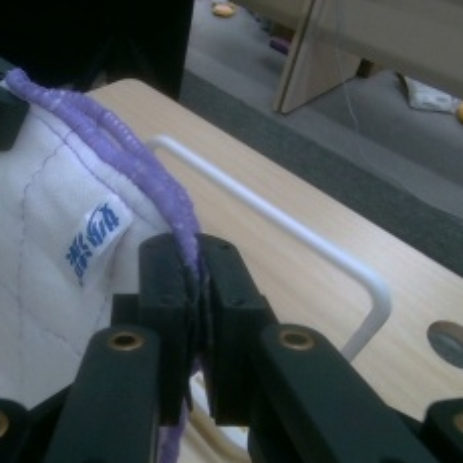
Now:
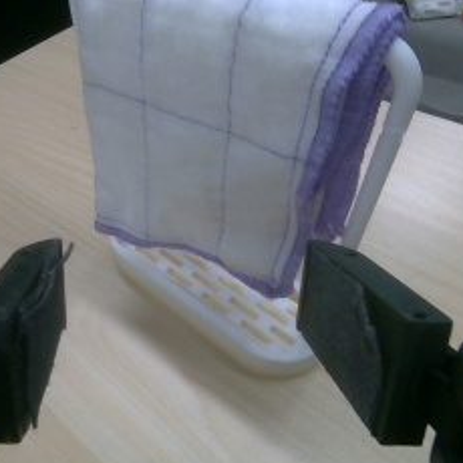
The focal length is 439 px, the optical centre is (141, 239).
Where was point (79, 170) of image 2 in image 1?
hidden
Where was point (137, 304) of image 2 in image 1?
hidden
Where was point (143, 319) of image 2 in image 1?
hidden
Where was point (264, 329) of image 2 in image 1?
hidden
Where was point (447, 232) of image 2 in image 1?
[400, 356]
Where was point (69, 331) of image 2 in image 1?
hidden
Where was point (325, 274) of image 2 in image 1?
on the gripper
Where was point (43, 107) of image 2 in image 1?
hidden
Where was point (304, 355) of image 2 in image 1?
hidden
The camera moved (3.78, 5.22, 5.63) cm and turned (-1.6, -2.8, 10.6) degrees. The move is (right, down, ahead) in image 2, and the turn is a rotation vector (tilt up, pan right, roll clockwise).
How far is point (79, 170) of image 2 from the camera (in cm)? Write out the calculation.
In image 1: hidden, so can't triangulate
Depth ≈ 40.5 cm
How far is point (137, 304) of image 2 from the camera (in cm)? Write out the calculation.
In image 1: hidden, so can't triangulate
Depth ≈ 30.4 cm
